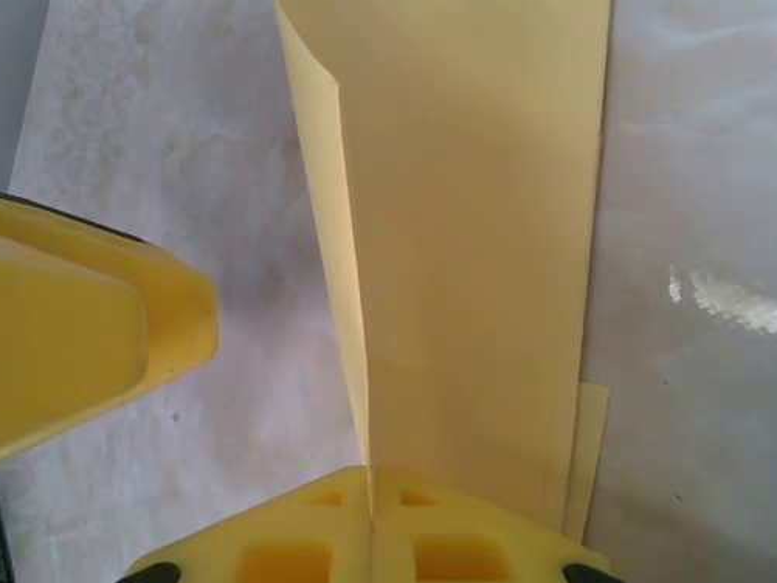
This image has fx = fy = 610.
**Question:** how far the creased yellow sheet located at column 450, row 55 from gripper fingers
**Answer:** 85 millimetres.

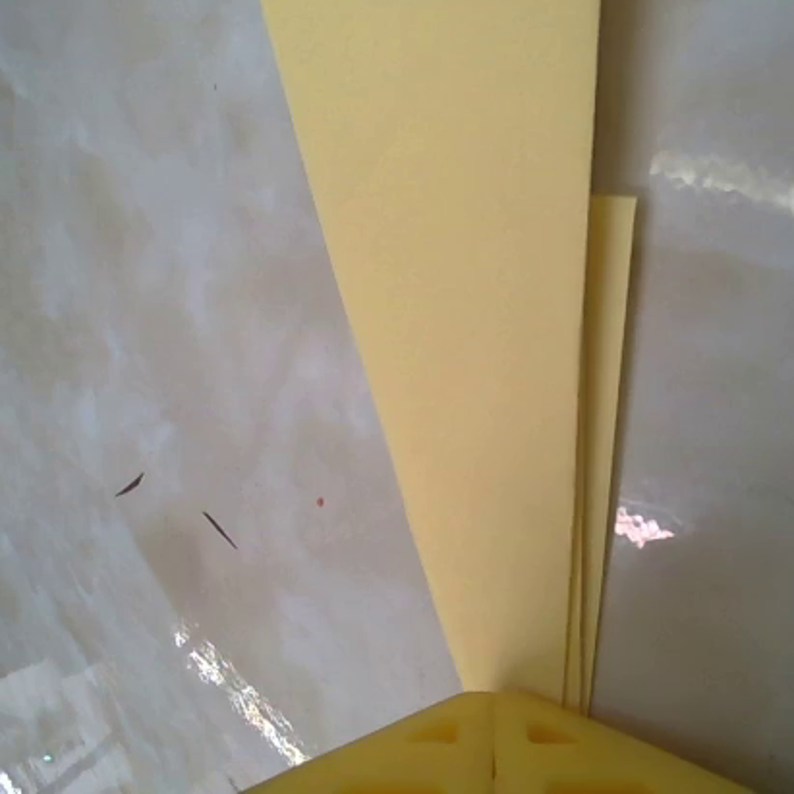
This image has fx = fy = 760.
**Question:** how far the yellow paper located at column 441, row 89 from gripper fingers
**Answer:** 73 millimetres.

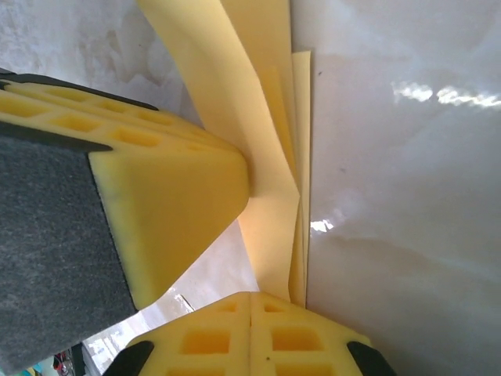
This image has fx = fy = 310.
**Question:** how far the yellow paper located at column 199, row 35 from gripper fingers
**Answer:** 77 millimetres.

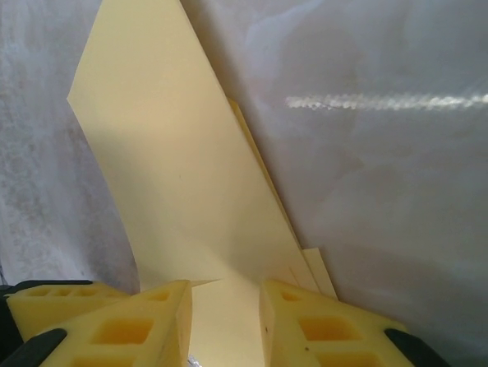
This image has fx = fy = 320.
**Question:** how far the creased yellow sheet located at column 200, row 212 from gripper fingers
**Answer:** 28 millimetres.

